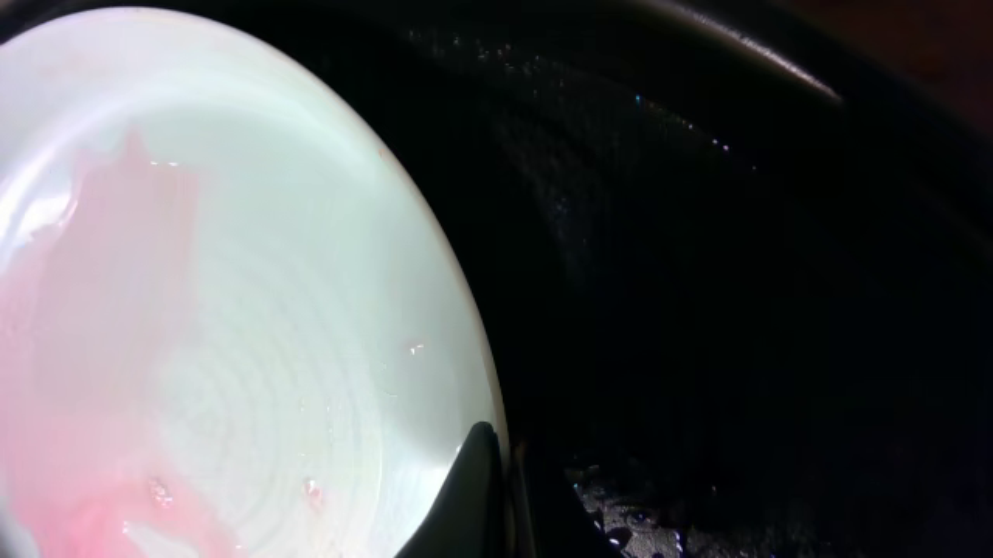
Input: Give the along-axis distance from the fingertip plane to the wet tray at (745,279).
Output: 1.4 cm
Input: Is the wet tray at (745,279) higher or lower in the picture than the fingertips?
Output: higher
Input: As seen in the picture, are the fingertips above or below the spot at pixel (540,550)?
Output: above
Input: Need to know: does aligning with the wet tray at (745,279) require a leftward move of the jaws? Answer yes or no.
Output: no
